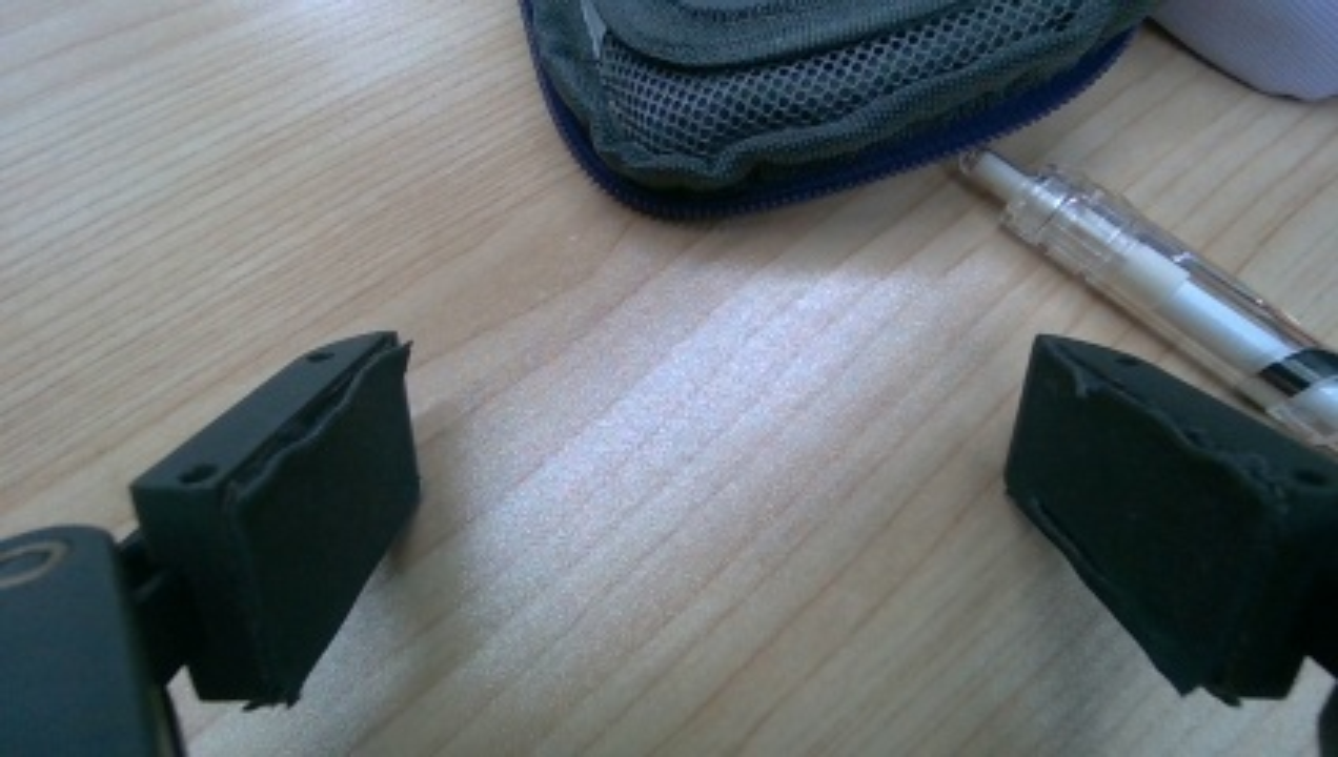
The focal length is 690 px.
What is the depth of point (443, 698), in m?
0.087
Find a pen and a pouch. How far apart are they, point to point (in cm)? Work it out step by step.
Pen: at (1071, 219), depth ≈ 11.0 cm
Pouch: at (736, 105), depth ≈ 10.6 cm
Difference across the image ≈ 5.7 cm
Depth difference = 11.0 - 10.6 = 0.4 cm
Straight-line distance = √(difference across the image² + depth difference²) = √(5.7² + 0.4²) = 5.7 cm
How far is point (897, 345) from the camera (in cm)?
10.8
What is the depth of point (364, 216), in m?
0.117
